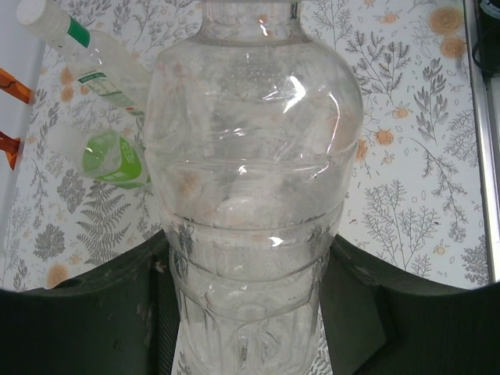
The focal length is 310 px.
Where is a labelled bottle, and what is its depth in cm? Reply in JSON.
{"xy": [101, 64], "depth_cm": 37.1}
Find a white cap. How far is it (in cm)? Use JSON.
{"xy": [65, 140], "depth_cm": 32.0}
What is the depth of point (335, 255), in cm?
10.3
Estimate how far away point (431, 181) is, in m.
0.357
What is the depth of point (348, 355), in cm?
9.0
